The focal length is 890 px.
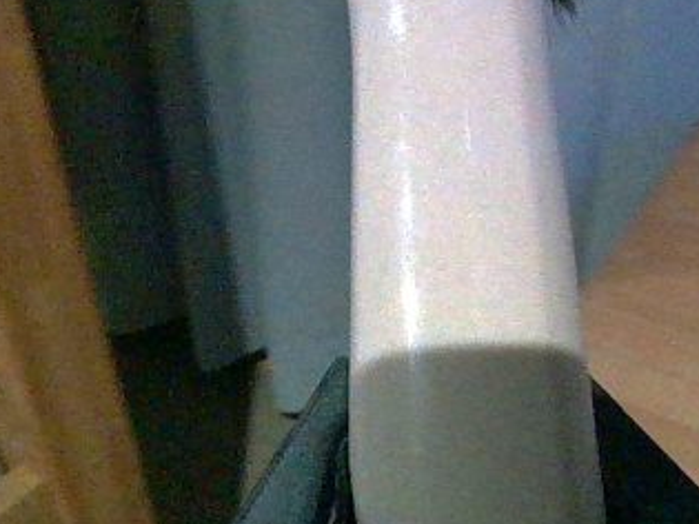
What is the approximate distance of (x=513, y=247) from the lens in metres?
0.082

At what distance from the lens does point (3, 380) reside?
1.418ft

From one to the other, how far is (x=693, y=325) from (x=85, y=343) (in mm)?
339

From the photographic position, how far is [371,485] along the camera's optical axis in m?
0.079

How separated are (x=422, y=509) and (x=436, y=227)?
0.025 m

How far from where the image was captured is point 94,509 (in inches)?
19.54

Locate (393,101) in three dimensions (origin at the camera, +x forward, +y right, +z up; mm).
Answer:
(90, 5, 17)

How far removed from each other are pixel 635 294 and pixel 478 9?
477 millimetres

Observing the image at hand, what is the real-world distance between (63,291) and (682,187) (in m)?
0.438

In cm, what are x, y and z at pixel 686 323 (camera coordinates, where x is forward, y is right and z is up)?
(51.4, 19.8, -3.5)

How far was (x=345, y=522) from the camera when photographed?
0.258 feet

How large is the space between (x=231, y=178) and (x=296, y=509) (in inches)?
29.28

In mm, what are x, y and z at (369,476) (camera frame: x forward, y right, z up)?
(79, 2, -19)

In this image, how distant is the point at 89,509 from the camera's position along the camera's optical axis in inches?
19.41

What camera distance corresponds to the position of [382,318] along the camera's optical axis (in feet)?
0.272

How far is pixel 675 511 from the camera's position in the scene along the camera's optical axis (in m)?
0.074

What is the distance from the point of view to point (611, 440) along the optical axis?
0.274ft
